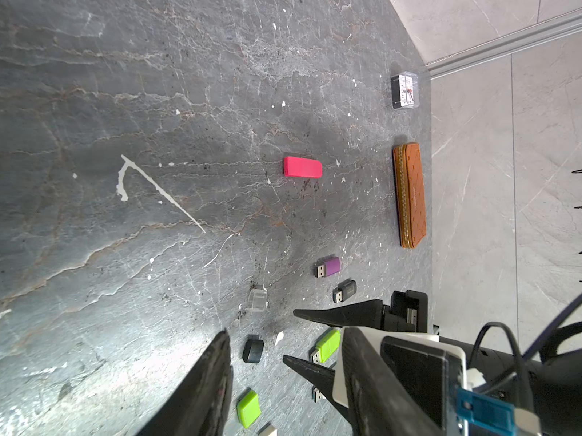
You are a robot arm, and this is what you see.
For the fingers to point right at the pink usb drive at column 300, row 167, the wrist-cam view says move up.
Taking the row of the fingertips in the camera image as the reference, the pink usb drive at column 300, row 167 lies above it.
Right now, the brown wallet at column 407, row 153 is 0.446 m from the gripper tips.
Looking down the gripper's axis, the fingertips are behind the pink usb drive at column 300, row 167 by 0.180 m.
